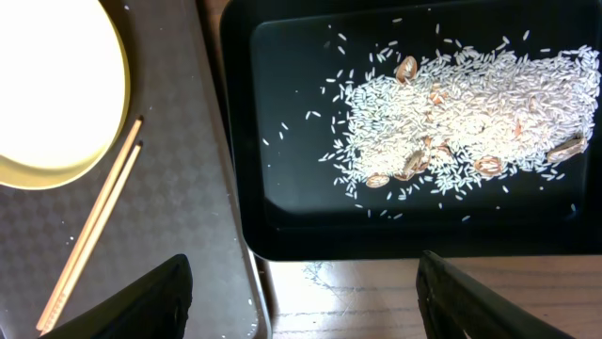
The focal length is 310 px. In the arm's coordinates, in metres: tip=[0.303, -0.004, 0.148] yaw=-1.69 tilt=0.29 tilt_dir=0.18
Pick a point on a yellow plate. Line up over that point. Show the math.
Yellow plate: pixel (63, 60)
Spot straight below the gripper: (316, 182)
Offset right in the image ≈ -0.210 m
Offset up in the image ≈ 0.098 m
Image right, in the arm's axes = (cos(yaw), sin(yaw)) = (cos(-1.69), sin(-1.69)) = (-0.119, -0.993)
Image up, in the arm's axes = (-sin(yaw), cos(yaw)) = (0.993, -0.119)
Move = offset right × image right + offset up × image up = -0.210 × (-0.119, -0.993) + 0.098 × (0.993, -0.119) = (0.122, 0.197) m
Target = tip + move = (0.303, -0.004) + (0.122, 0.197) = (0.425, 0.193) m
Length of the move = √(0.122² + 0.197²) = 0.232 m
Lined up already (within 0.02 m)? 0.232 ≥ 0.02, so no
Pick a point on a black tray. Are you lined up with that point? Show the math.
Black tray: pixel (304, 222)
Spot straight below the gripper: (316, 182)
Offset right in the image ≈ -0.010 m
Offset up in the image ≈ -0.035 m
Image right, in the arm's axes = (cos(yaw), sin(yaw)) = (cos(-1.69), sin(-1.69)) = (-0.119, -0.993)
Image up, in the arm's axes = (-sin(yaw), cos(yaw)) = (0.993, -0.119)
Move = offset right × image right + offset up × image up = -0.010 × (-0.119, -0.993) + (-0.035) × (0.993, -0.119) = (-0.034, 0.014) m
Target = tip + move = (0.303, -0.004) + (-0.034, 0.014) = (0.269, 0.010) m
Length of the move = √((-0.034)² + 0.014²) = 0.037 m
Lined up (within 0.02 m)? 0.037 ≥ 0.02, so no
